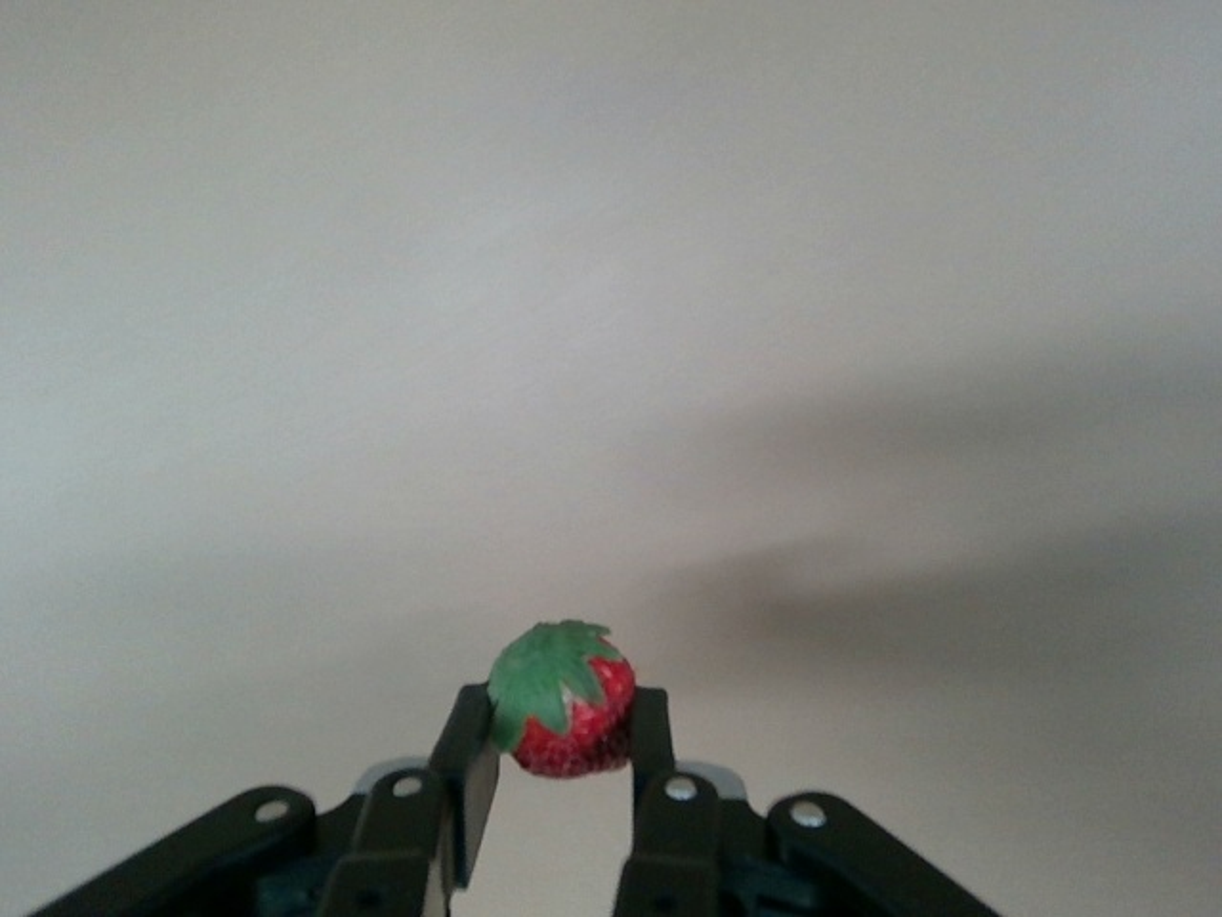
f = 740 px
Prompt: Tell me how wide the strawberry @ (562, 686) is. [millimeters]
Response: approximately 28 millimetres

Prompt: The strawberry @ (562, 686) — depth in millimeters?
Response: approximately 145 millimetres

